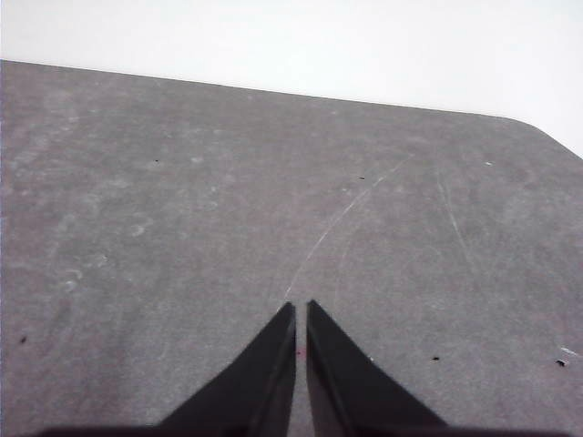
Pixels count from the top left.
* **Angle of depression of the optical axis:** 34°
